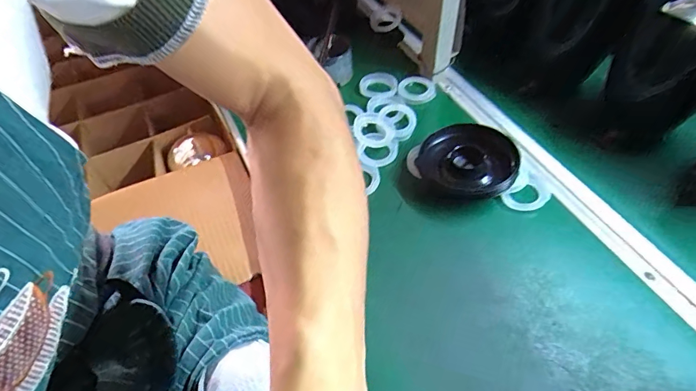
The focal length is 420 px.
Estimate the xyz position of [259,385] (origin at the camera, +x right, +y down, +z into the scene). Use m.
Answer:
(-0.065, 0.141, 0.312)

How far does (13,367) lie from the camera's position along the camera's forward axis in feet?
0.707

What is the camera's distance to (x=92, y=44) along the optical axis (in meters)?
0.205

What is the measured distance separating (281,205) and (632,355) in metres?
0.402

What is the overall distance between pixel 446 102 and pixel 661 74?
0.909 ft

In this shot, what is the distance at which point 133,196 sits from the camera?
2.002ft

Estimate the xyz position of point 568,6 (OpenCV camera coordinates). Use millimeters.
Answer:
(302, -260, 577)

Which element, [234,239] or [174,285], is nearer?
[174,285]

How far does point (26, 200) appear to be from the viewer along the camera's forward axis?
7.32 inches

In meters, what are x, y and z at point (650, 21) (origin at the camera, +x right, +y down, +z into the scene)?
(0.394, -0.228, 0.550)

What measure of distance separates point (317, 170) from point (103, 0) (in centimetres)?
11.7

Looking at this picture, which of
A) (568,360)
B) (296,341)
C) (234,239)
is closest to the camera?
(296,341)

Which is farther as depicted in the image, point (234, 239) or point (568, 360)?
point (234, 239)

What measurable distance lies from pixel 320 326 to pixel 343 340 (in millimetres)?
13

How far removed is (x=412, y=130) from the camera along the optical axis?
2.017 feet

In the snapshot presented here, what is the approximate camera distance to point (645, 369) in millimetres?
407

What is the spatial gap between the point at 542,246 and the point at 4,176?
1.616 feet

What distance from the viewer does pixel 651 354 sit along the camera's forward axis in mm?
414

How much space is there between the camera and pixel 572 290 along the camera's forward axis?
1.512 ft

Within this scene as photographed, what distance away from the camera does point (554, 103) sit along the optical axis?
0.662 m

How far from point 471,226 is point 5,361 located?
44.3 centimetres

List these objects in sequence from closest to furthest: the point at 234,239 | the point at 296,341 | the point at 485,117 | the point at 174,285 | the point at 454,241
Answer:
the point at 296,341
the point at 174,285
the point at 454,241
the point at 234,239
the point at 485,117

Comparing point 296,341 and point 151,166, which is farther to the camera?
point 151,166
